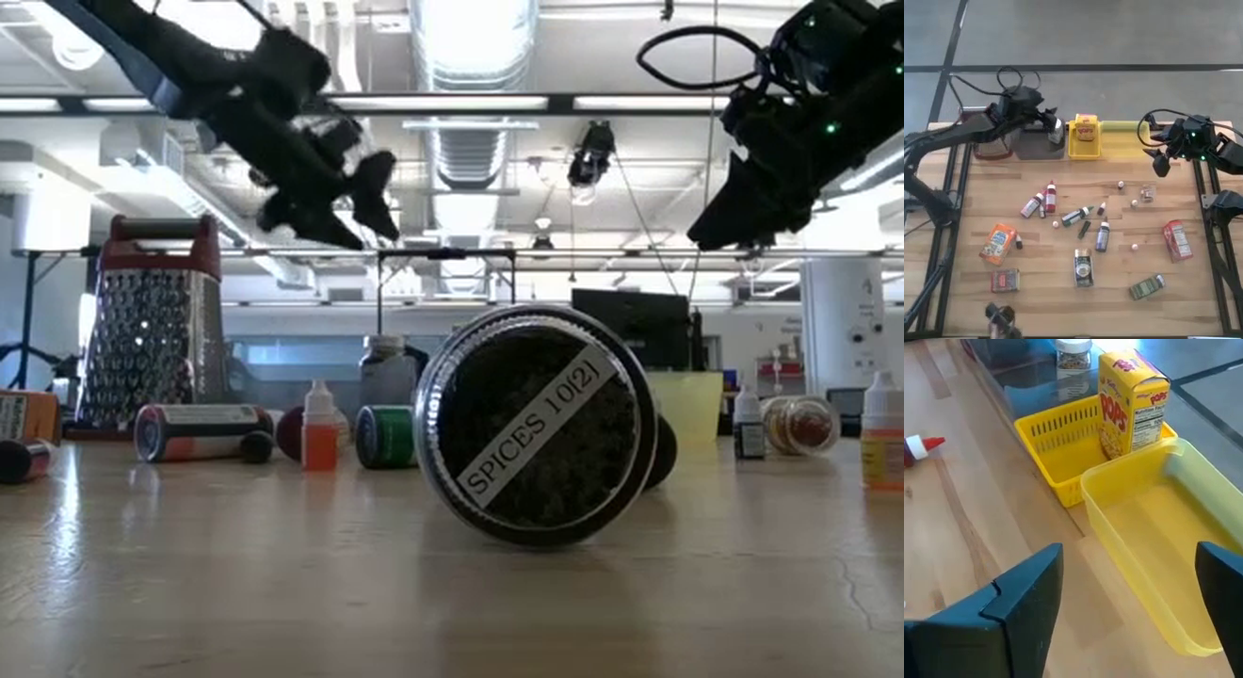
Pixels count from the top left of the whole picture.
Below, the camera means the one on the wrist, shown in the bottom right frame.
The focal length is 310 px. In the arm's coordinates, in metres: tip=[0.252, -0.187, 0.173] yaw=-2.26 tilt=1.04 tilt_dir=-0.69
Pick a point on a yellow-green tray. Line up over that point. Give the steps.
Yellow-green tray: pixel (1164, 548)
Going straight down, the gripper lands at: (1118, 666)
Error right in the picture: about 0.049 m
Error up in the picture: about 0.110 m
Picture right, in the arm's axes = (cos(yaw), sin(yaw)) = (cos(-2.26), sin(-2.26)) = (-0.636, -0.772)
Picture up, in the arm's axes = (-sin(yaw), cos(yaw)) = (0.772, -0.636)
Move = error right * picture right + error up * picture up = 0.049 * (-0.636, -0.772) + 0.110 * (0.772, -0.636) = (0.054, -0.108) m
New position = tip + move = (0.252, -0.187) + (0.054, -0.108) = (0.306, -0.295) m
Distance to move = sqrt(0.054^2 + (-0.108)^2) = 0.121 m
Lined up to begin with (within 0.02 m)? 0.121 >= 0.02, so no
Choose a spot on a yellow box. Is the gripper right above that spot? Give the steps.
Yellow box: pixel (1133, 395)
Going straight down, the gripper lands at: (1118, 666)
Error right in the picture: about 0.013 m
Error up in the picture: about 0.197 m
Picture right, in the arm's axes = (cos(yaw), sin(yaw)) = (cos(-2.26), sin(-2.26)) = (-0.636, -0.772)
Picture up, in the arm's axes = (-sin(yaw), cos(yaw)) = (0.772, -0.636)
Move = error right * picture right + error up * picture up = 0.013 * (-0.636, -0.772) + 0.197 * (0.772, -0.636) = (0.144, -0.135) m
New position = tip + move = (0.252, -0.187) + (0.144, -0.135) = (0.396, -0.322) m
Distance to move = sqrt(0.144^2 + (-0.135)^2) = 0.197 m
Lined up (within 0.02 m)? 0.197 >= 0.02, so no
